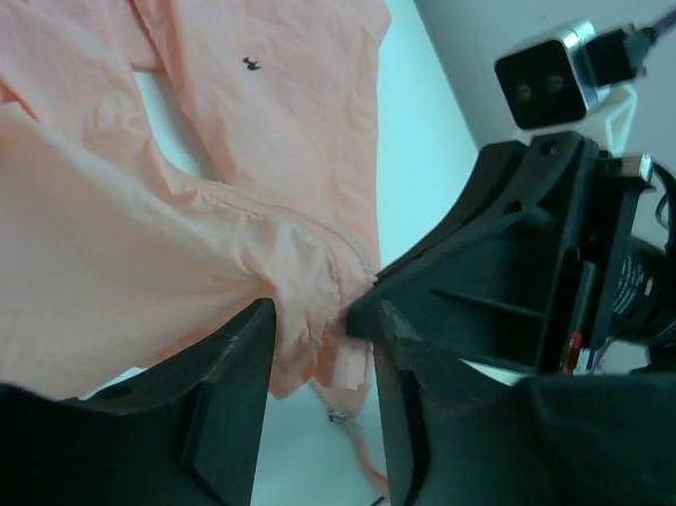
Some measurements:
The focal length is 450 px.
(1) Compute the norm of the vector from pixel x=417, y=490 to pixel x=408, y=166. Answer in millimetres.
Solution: roughly 502 mm
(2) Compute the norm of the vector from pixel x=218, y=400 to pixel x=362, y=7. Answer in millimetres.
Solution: roughly 509 mm
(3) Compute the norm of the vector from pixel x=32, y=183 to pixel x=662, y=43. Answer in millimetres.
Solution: roughly 736 mm
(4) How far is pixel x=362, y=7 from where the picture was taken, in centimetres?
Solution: roughly 49.3 cm
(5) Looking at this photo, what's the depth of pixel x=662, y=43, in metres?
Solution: roughly 0.596 m
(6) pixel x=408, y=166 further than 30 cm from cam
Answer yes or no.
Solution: yes
